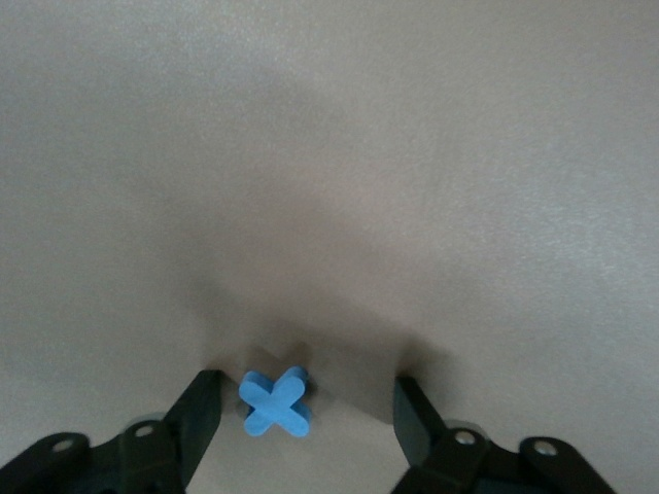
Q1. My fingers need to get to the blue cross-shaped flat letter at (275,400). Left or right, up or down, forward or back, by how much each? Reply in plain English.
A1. You'd move 0in to the left, 0in up and 1in back.

